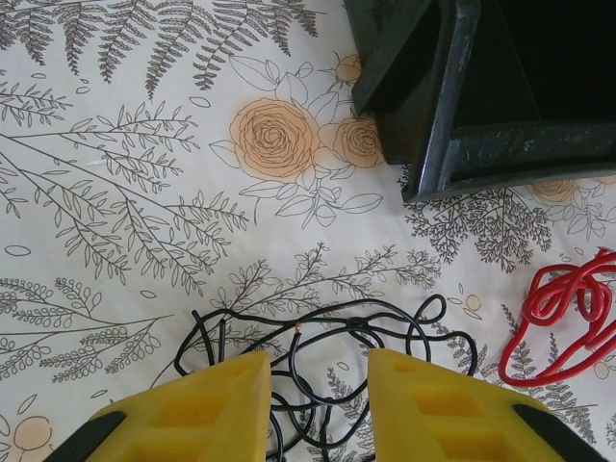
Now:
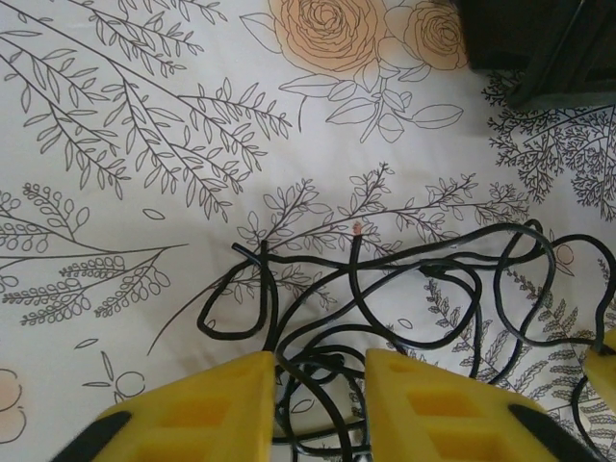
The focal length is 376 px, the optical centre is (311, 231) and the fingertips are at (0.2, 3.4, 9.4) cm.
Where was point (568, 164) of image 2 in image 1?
[471, 230]
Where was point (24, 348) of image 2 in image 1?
[54, 400]
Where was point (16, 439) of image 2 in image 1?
out of view
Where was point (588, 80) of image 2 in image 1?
[454, 180]
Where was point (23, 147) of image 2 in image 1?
[55, 252]
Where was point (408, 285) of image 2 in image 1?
[343, 335]
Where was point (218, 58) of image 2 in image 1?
[193, 176]
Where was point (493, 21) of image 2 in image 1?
[395, 134]
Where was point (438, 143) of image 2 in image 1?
[363, 224]
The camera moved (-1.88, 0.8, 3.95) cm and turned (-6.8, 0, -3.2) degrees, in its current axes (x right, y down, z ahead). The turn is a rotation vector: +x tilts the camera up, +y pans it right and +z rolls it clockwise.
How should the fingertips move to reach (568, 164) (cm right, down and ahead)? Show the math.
In image 1: (471, 230)
Lens distortion: small
Corrected for the turn = (471, 230) rotated by (6.8, 0, 3.2) degrees = (473, 194)
Shift in x = 473 - 568 = -95 px
Pixels from centre = 473 - 311 = 162 px
Depth = (focal length · move right - pixels from centre · move ahead) / shift = (376 · (-1.88) - 162 · 3.95) / (-95) = (-706.88 - 639.9) / (-95) = -1346.78 / (-95) = 14.2 cm
Right of the camera = (x - centre x) · depth / focal length = (568 - 311) · 14.2 / 376 = 9.7 cm
Down from the camera = (y - centre y) · depth / focal length = (164 - 231) · 14.2 / 376 = -2.5 cm
Offset = (right, down, depth) - fingertips = (9.7, -2.5, 14.2) - (0.2, 3.4, 9.4) = (9.5, -5.9, 4.8) cm
If I closed now, would that point be between the fingertips? no
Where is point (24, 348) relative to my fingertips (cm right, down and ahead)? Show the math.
In image 1: (54, 400)
Lens distortion: small
Corrected for the turn = (54, 400) rotated by (6.8, 0, 3.2) degrees = (57, 335)
Shift in x = 57 - 24 = 33 px
Pixels from centre = 57 - 311 = -254 px
Depth = (focal length · move right - pixels from centre · move ahead) / shift = (376 · (-1.88) - (-254) · 3.95) / 33 = (-706.88 - (-1003.3)) / 33 = 296.42 / 33 = 9.0 cm
Right of the camera = (x - centre x) · depth / focal length = (24 - 311) · 9.0 / 376 = -6.9 cm
Down from the camera = (y - centre y) · depth / focal length = (348 - 231) · 9.0 / 376 = 2.8 cm
Offset = (right, down, depth) - fingertips = (-6.9, 2.8, 9.0) - (0.2, 3.4, 9.4) = (-7.1, -0.6, -0.4) cm
If I closed now, would that point be between the fingertips? no
